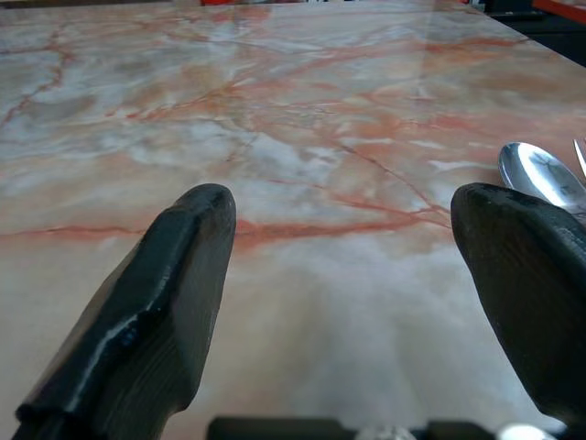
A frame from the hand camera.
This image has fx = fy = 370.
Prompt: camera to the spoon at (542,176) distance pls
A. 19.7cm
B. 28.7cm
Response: A

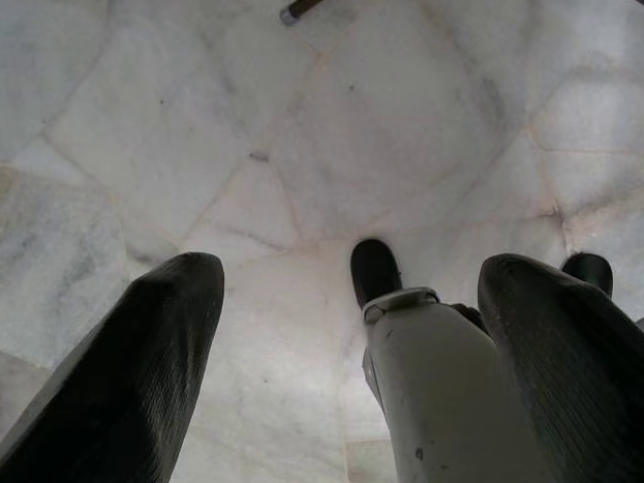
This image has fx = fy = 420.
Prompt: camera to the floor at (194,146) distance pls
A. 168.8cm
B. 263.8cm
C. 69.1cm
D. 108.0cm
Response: C

